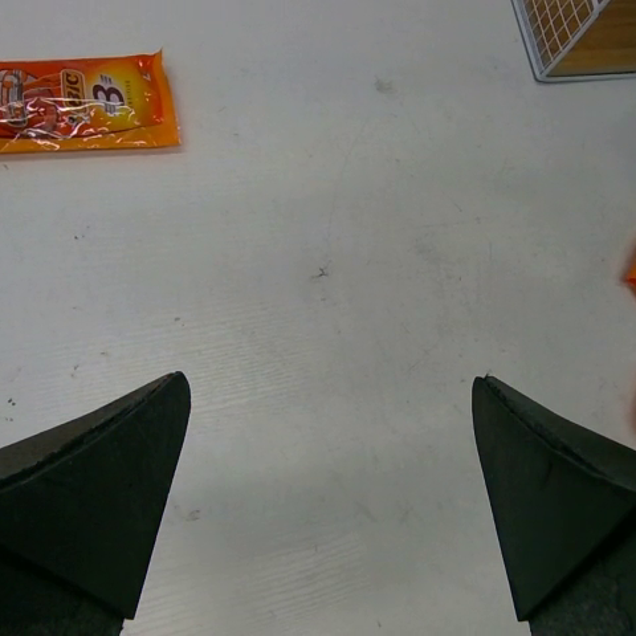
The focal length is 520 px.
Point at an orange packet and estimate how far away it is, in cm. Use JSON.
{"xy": [48, 104], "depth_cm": 34.5}
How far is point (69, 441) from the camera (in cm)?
9.2
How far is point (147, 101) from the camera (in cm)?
36.4
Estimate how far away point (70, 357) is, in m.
0.338
